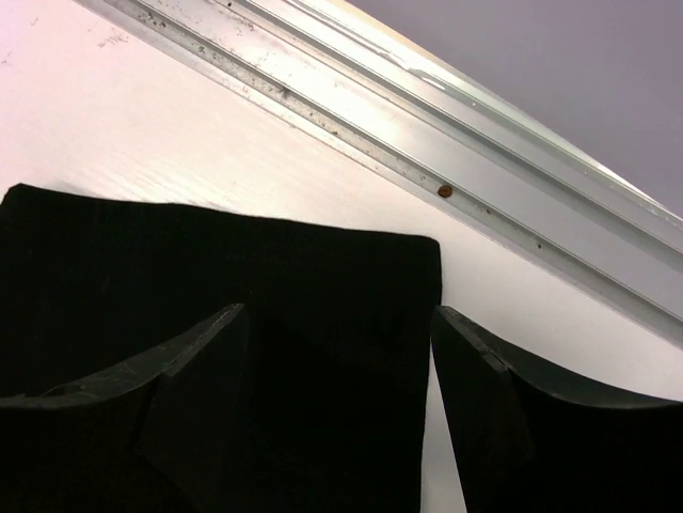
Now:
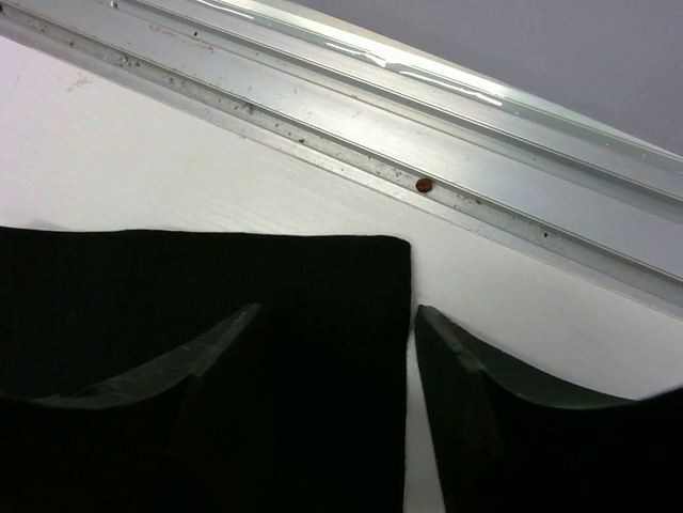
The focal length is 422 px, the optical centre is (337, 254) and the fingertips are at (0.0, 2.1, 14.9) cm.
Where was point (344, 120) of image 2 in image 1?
[377, 120]
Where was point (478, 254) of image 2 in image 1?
[493, 260]
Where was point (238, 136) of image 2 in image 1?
[277, 119]
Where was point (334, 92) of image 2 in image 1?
[370, 91]
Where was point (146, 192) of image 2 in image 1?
[186, 166]
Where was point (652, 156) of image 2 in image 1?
[619, 187]
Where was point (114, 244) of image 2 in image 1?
[156, 215]
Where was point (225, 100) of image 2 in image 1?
[259, 81]
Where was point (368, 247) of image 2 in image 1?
[405, 245]
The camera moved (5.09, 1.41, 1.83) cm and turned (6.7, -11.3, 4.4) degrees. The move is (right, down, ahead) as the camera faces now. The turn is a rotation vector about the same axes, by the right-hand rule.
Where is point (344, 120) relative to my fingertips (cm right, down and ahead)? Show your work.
Match in image 1: (377, 120)
Lens distortion: small
Corrected for the turn = (377, 120) rotated by (-6.7, 11.3, -4.4) degrees = (452, 163)
Disparity in x = 452 - 344 = 108 px
Pixels from centre = 452 - 337 = 115 px
Depth = (focal length * move right - pixels from centre * move ahead) / disparity = (422 * 5.09 - 115 * 1.83) / 108 = (2147.98 - 210.45) / 108 = 1937.53 / 108 = 17.9 cm
Right of the camera = (x - centre x) * depth / focal length = (344 - 337) * 17.9 / 422 = 0.3 cm
Down from the camera = (y - centre y) * depth / focal length = (120 - 254) * 17.9 / 422 = -5.7 cm
From the fingertips = (right, down, depth) - fingertips = (0.3, -5.7, 17.9) - (0.0, 2.1, 14.9) = (0.3, -7.8, 3.0) cm
Is that point where the fingertips would close? no
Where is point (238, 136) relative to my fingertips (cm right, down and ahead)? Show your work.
Match in image 1: (277, 119)
Lens distortion: small
Corrected for the turn = (277, 119) rotated by (-6.7, 11.3, -4.4) degrees = (353, 174)
Disparity in x = 353 - 238 = 115 px
Pixels from centre = 353 - 337 = 16 px
Depth = (focal length * move right - pixels from centre * move ahead) / disparity = (422 * 5.09 - 16 * 1.83) / 115 = (2147.98 - 29.28) / 115 = 2118.7 / 115 = 18.4 cm
Right of the camera = (x - centre x) * depth / focal length = (238 - 337) * 18.4 / 422 = -4.3 cm
Down from the camera = (y - centre y) * depth / focal length = (136 - 254) * 18.4 / 422 = -5.1 cm
From the fingertips = (right, down, depth) - fingertips = (-4.3, -5.1, 18.4) - (0.0, 2.1, 14.9) = (-4.3, -7.2, 3.5) cm
Is that point where the fingertips would close? no
